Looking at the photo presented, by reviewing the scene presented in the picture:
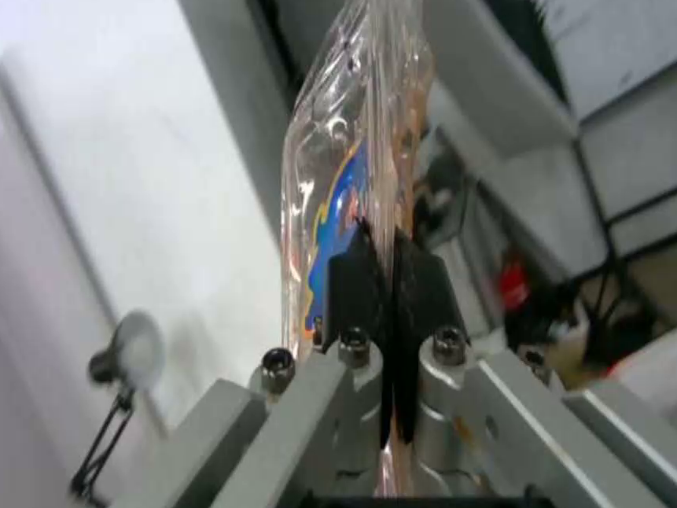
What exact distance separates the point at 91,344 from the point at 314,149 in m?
1.104

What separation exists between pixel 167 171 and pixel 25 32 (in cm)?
44.1

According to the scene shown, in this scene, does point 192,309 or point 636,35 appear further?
point 636,35

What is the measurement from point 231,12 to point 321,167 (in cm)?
87.1

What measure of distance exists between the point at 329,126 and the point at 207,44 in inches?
29.36

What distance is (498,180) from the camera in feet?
9.149

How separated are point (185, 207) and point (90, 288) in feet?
1.175

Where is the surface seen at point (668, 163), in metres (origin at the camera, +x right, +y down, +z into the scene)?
(2.073, -0.424, 2.339)

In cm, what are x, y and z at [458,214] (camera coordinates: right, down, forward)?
(64.8, -16.0, 203.7)

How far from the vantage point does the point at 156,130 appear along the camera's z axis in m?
0.840

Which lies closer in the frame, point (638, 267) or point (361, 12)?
point (361, 12)

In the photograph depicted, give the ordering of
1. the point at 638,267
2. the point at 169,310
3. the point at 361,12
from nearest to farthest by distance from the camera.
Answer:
the point at 361,12 → the point at 169,310 → the point at 638,267

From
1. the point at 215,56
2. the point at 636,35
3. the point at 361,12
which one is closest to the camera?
the point at 361,12

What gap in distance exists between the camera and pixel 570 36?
217.8cm

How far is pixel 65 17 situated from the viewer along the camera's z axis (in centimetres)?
86.2

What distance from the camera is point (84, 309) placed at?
1013mm

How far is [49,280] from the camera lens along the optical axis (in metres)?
1.024

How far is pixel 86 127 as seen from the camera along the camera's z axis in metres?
0.907

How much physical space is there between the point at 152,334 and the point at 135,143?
32.5 cm

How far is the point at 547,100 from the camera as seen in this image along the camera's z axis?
4.420 ft

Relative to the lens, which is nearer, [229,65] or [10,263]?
[229,65]

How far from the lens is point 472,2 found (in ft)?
4.096

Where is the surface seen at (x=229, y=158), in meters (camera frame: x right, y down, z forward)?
(-0.224, -0.148, 0.792)
